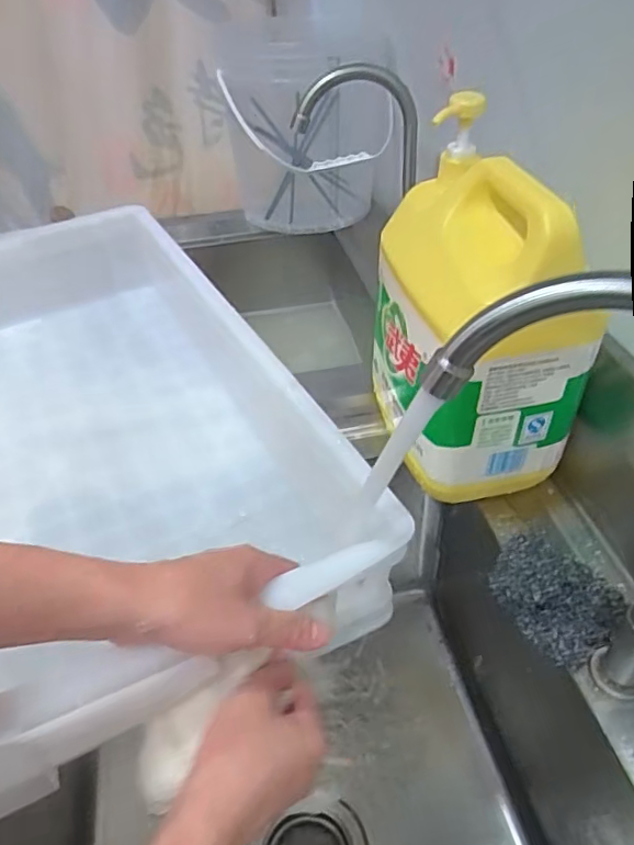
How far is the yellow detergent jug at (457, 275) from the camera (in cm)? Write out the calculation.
Endpoints: (475, 92), (452, 504)
Real size ≈ 35.3 cm
Size in pixels = √((475 − 452)² + (504 − 92)²) = 413 px
Focal length ≈ 640 px
Depth = focal length × real size / size in pixels = 640 × 35.3 / 413 = 54.7 cm
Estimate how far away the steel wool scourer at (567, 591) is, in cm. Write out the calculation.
Endpoints: (498, 555), (608, 643)
Real size ≈ 10.9 cm
Size in pixels = √((608 − 498)² + (643 − 555)²) = 141 px
Depth = focal length × real size / size in pixels = 640 × 10.9 / 141 = 49.5 cm
